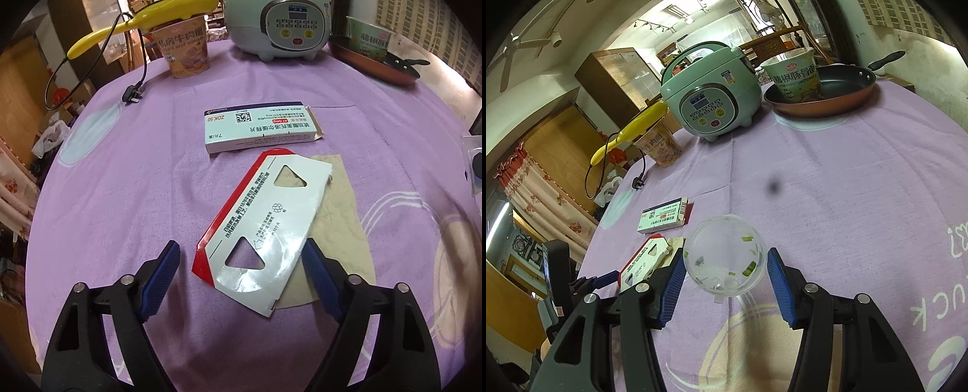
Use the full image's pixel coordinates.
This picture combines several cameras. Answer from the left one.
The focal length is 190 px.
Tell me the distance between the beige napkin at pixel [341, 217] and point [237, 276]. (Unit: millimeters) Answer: About 85 millimeters.
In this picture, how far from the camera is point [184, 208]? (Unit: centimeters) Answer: That's 14.5 centimeters.
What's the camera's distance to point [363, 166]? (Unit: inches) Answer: Roughly 5.7 inches from the viewpoint.
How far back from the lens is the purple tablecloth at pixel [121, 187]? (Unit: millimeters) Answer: It's 167 millimeters away.
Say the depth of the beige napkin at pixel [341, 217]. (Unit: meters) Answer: Somewhere near 0.124 meters.
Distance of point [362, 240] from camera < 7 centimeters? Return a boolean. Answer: False
